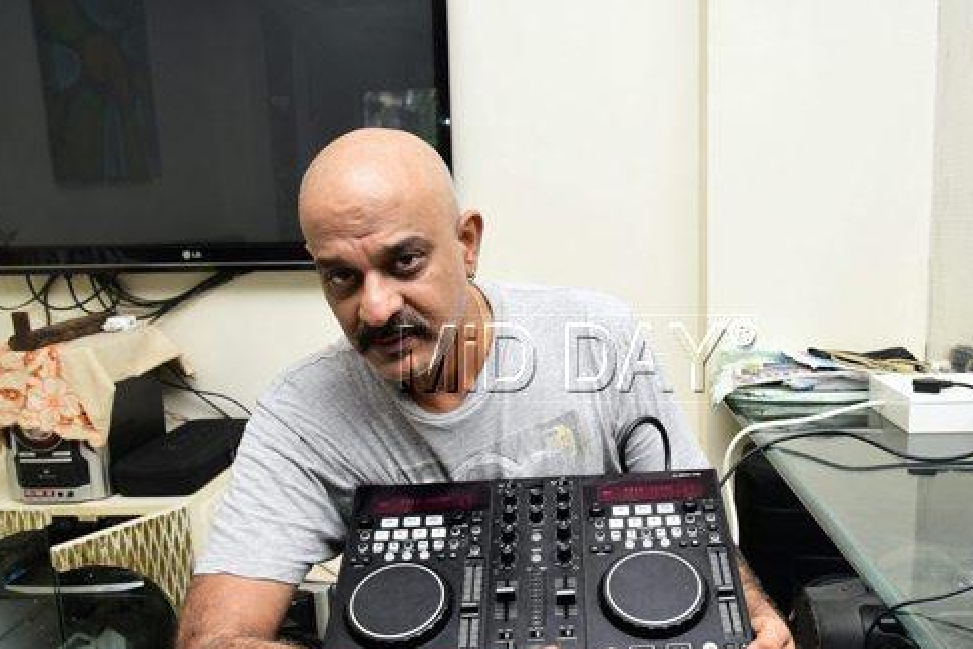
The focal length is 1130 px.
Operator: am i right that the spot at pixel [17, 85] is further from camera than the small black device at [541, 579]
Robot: Yes
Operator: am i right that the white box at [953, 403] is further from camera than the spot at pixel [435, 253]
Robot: Yes
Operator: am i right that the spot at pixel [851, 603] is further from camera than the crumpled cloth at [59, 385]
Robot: No
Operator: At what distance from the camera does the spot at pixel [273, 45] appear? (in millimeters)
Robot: 2076 mm
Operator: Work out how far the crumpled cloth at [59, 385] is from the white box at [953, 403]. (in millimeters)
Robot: 1422 mm
